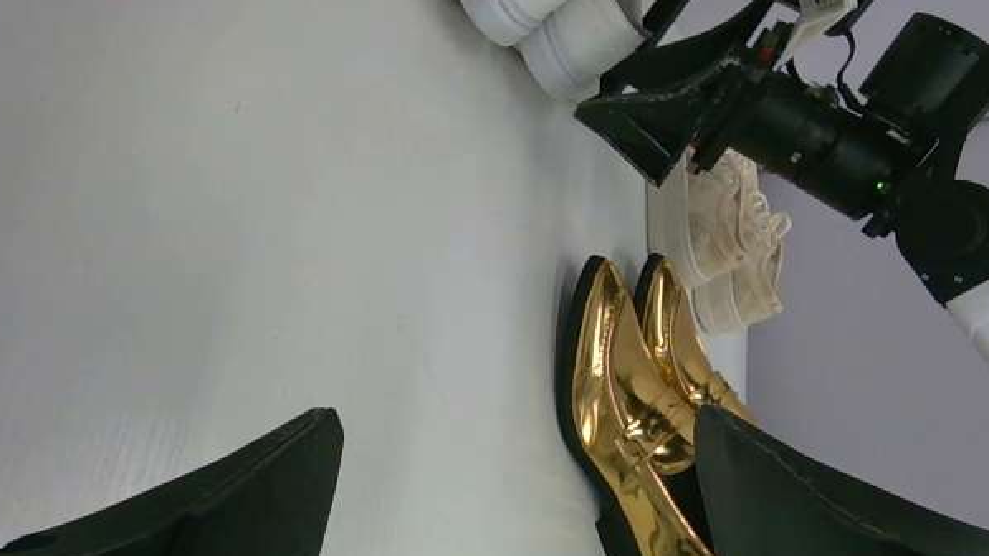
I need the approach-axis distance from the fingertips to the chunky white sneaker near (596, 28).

37.5cm.

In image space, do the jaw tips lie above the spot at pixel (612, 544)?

Yes.

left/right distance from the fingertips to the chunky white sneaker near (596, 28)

Right: 5.5cm.

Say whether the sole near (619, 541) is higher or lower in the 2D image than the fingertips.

Lower.

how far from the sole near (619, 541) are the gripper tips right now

44.0cm.

